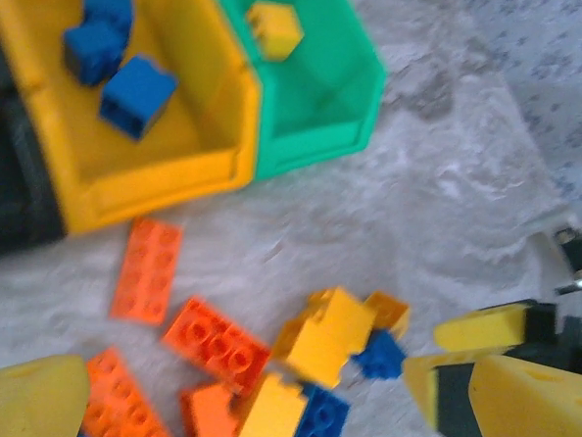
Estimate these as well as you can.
Input: To back off from the blue lego at <136, 94>, should the gripper head left or right in the camera's view?
Output: Right
Input: To keep clear of the blue brick at <382, 357>, which way should the gripper head, left or right, from the camera's view?
Output: Left
Input: After turning this image a quarter turn counterclockwise, is the blue lego at <136, 94> below or above the blue brick at <382, 357>?
Output: Below
Input: Suppose two copies of the yellow-orange bin at <110, 177> slid sideways at the same speed in opposite directions. Which way, right or left, is the one that exits the photo first going?
Output: Left
Input: To push the yellow-orange bin at <110, 177> off the farther of the photo's left and right edges, which side of it do I poke, left or right?
Output: Left
